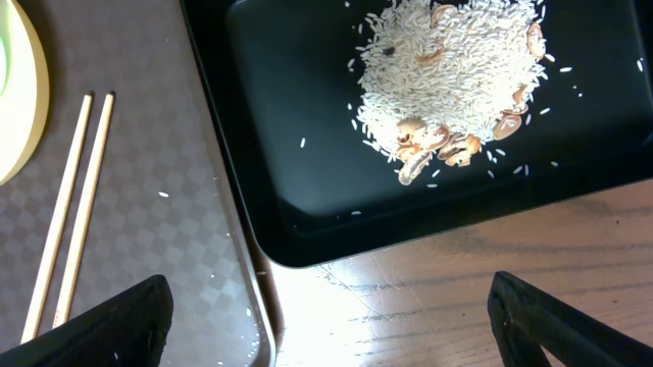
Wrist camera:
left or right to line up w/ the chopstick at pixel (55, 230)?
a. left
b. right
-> a
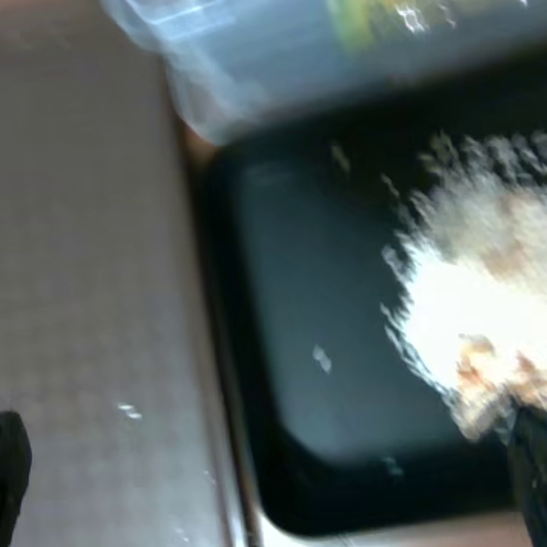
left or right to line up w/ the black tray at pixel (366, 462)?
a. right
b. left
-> a
